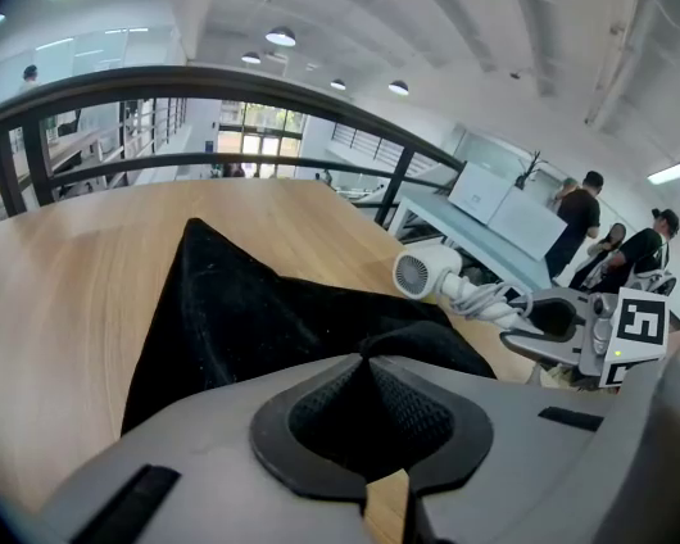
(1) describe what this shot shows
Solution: A wide-angle gripper view of a wooden table with dark cloth and a white hair dryer with a coiled cord held near a second gripper, with people and a railing in an open indoor space behind.
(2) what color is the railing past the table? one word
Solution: black
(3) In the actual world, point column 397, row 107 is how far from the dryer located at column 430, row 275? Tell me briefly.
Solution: Straight line: 656.5 cm.
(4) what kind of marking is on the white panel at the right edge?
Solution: black-and-white square fiducial marker
